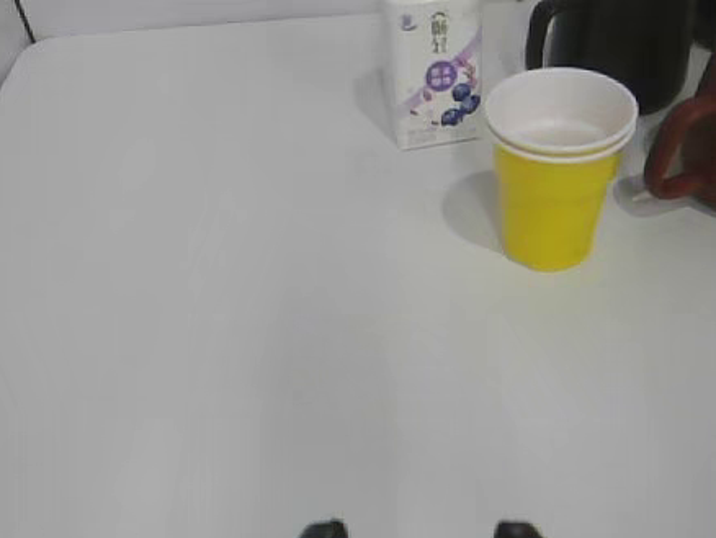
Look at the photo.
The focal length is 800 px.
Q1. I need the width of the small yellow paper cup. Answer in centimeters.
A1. Best guess: 5.9 centimetres.

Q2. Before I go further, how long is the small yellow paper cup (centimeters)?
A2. Around 10.2 centimetres, longest side.

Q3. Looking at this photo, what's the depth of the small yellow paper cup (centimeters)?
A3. Somewhere near 37.7 centimetres.

